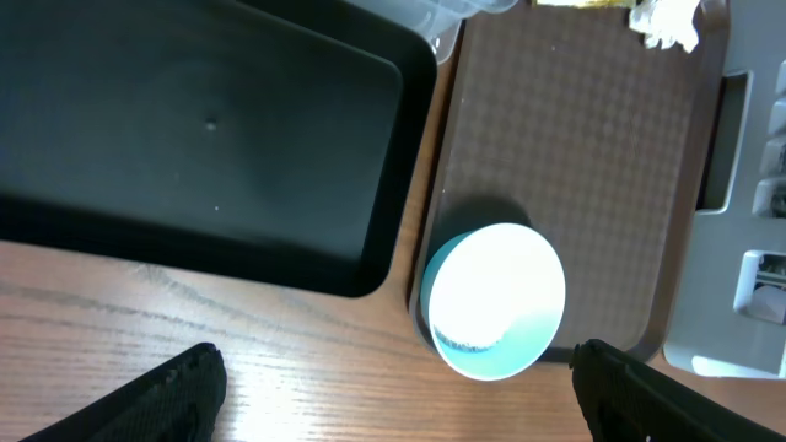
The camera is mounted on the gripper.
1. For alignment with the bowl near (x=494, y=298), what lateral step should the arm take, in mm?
Right by 82 millimeters.
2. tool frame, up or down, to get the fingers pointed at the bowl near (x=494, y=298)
Down.
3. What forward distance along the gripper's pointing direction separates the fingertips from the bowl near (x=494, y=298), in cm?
Approx. 20.1 centimeters.
